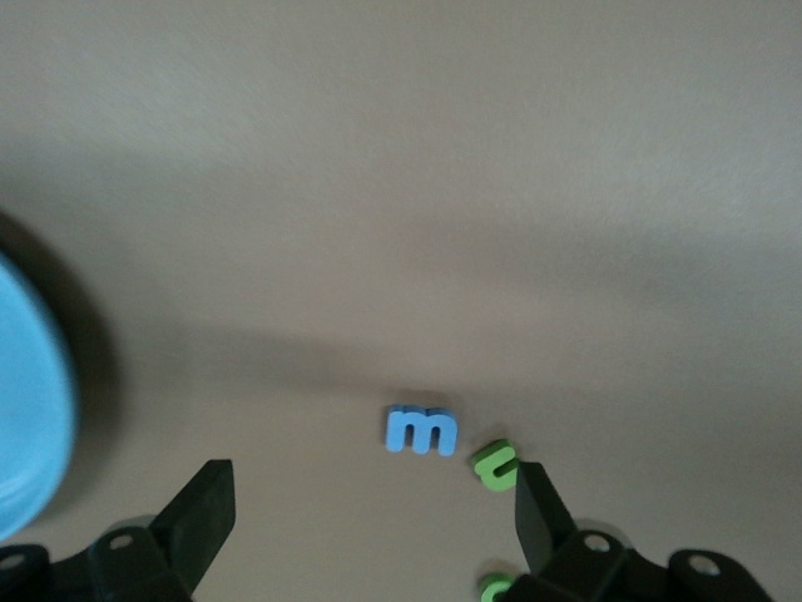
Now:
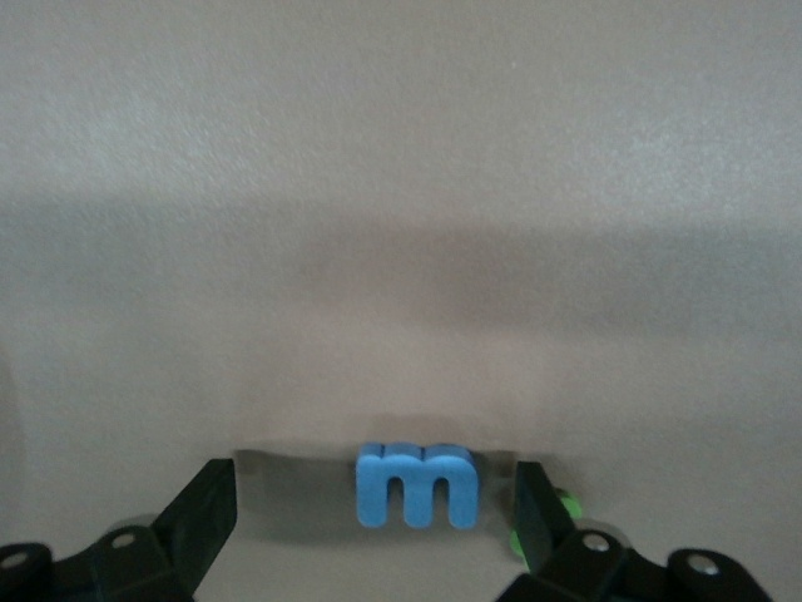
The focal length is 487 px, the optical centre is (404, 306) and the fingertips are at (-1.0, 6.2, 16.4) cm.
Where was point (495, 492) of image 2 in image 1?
[467, 437]
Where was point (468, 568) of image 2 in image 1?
[443, 478]
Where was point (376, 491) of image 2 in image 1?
[399, 431]
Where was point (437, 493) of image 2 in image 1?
[433, 434]
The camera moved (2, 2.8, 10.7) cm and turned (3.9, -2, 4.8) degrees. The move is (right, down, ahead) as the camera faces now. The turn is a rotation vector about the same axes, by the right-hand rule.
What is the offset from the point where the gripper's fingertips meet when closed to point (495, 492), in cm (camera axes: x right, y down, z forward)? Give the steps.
Match in image 1: (467, 437)
Lens distortion: small
Without the rotation = (467, 437) rotated by (-3.9, 2, -4.8) degrees = (498, 467)
Shift in y = 467 - 492 = -25 px
Pixels from centre = 467 - 306 = 161 px
Depth = (focal length * move down - pixels from centre * move ahead) / shift = (487 * 2.8 - 161 * 10.7) / (-25) = (1363.6 - 1722.7) / (-25) = -359.1 / (-25) = 14.4 cm
Right of the camera = (x - centre x) * depth / focal length = (495 - 404) * 14.4 / 487 = 2.7 cm
Down from the camera = (y - centre y) * depth / focal length = (492 - 306) * 14.4 / 487 = 5.5 cm
From the fingertips = (right, down, depth) - fingertips = (2.7, 5.5, 14.4) - (-1.0, 6.2, 16.4) = (3.7, -0.7, -2.0) cm
Would the fingertips close on that exact spot? maybe
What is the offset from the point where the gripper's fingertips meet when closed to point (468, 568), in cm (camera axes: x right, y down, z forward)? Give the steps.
Match in image 1: (443, 478)
Lens distortion: small
Without the rotation = (443, 478) rotated by (-3.9, 2, -4.8) degrees = (478, 512)
Shift in y = 512 - 568 = -56 px
Pixels from centre = 512 - 306 = 206 px
Depth = (focal length * move down - pixels from centre * move ahead) / shift = (487 * 2.8 - 206 * 10.7) / (-56) = (1363.6 - 2204.2) / (-56) = -840.6 / (-56) = 15.0 cm
Right of the camera = (x - centre x) * depth / focal length = (468 - 404) * 15.0 / 487 = 2.0 cm
Down from the camera = (y - centre y) * depth / focal length = (568 - 306) * 15.0 / 487 = 8.1 cm
From the fingertips = (right, down, depth) - fingertips = (2.0, 8.1, 15.0) - (-1.0, 6.2, 16.4) = (3.0, 1.9, -1.4) cm
Would the fingertips close on that exact spot? no
